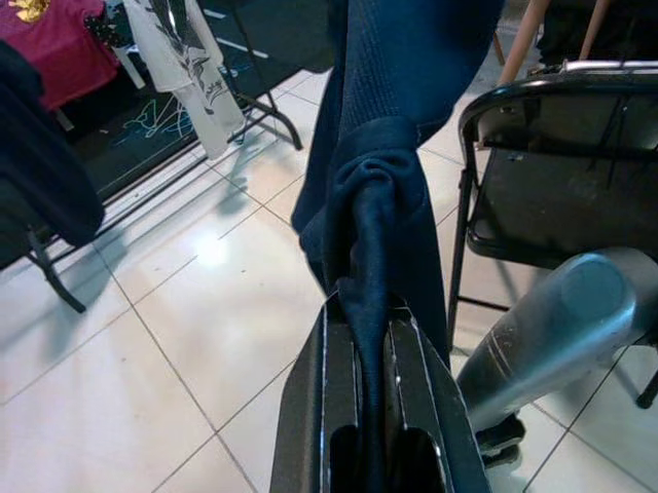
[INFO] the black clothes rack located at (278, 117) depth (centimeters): 151
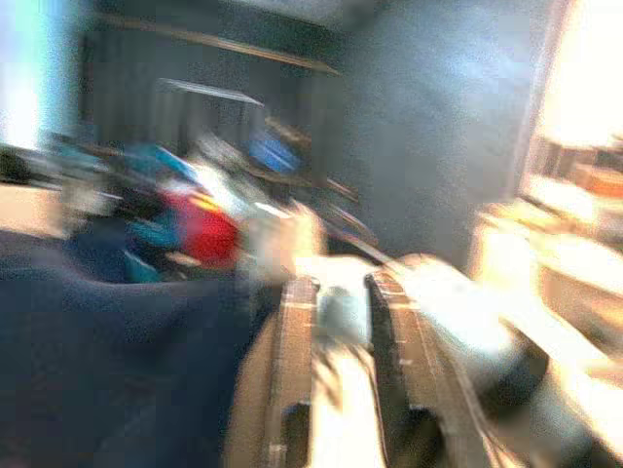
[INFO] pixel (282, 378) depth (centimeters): 7
